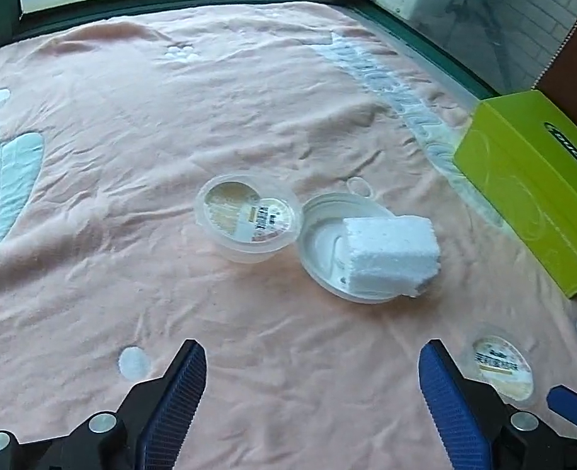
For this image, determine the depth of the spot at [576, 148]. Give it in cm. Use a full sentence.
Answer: The camera sees the spot at [576, 148] at a depth of 32.9 cm.
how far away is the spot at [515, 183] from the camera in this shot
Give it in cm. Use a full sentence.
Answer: From the viewpoint of this photo, the spot at [515, 183] is 34.3 cm away.
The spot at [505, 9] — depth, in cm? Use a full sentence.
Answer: The camera is separated from the spot at [505, 9] by 87.9 cm.
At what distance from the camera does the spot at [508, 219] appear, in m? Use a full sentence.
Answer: In camera coordinates, the spot at [508, 219] has a depth of 0.365 m.
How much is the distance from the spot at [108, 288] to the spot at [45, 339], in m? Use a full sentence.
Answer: The real-world distance between the spot at [108, 288] and the spot at [45, 339] is approximately 0.053 m.
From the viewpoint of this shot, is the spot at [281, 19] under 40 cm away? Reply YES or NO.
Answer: NO
